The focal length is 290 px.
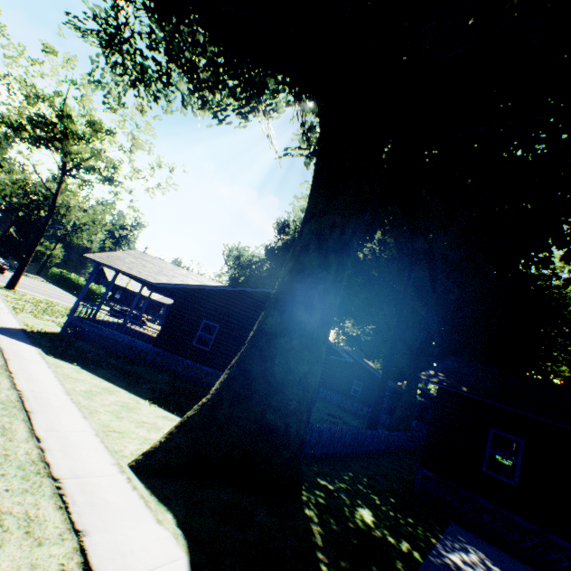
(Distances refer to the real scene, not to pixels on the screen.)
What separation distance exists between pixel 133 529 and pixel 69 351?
38.5 feet

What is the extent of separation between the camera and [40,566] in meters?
3.31

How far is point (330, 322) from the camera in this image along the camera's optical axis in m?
8.79

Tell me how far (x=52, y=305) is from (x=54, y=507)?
91.4 feet

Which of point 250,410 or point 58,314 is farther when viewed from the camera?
point 58,314

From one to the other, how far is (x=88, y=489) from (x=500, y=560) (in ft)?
37.3

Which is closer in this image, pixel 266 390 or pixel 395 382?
pixel 266 390

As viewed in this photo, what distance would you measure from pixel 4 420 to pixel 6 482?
85.2 inches

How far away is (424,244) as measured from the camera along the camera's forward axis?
635 inches

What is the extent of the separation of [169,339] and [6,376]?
914cm

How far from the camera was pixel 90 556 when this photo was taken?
3671 millimetres

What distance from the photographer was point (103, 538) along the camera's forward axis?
3995 millimetres

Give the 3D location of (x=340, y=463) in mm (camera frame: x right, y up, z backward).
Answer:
(2294, -7464, -12029)

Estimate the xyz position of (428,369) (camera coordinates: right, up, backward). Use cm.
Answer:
(665, -393, -1335)

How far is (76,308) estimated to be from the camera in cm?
1668

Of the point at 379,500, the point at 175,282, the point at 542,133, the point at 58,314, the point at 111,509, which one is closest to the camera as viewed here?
the point at 111,509

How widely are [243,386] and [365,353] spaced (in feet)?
224

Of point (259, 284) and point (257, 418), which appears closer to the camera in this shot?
point (257, 418)

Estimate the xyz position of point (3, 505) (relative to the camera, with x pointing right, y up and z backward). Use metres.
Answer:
(-3.81, -2.98, -3.91)

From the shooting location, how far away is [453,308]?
85.9 feet

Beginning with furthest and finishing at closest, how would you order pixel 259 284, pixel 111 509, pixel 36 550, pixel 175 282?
pixel 259 284 > pixel 175 282 > pixel 111 509 > pixel 36 550

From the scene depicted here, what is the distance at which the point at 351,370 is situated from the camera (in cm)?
3502

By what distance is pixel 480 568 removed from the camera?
7541mm
